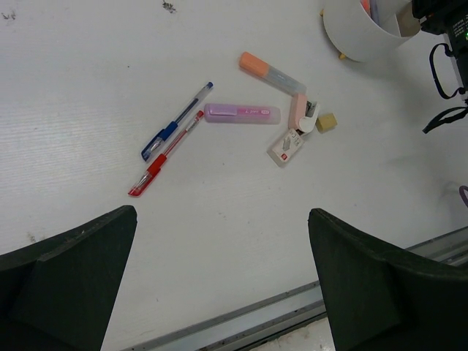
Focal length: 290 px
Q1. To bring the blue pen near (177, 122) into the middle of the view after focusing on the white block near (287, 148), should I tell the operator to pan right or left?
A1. left

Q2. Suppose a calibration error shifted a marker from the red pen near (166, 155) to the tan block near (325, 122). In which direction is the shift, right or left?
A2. right

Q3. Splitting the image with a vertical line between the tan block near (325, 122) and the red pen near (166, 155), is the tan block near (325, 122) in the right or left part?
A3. right

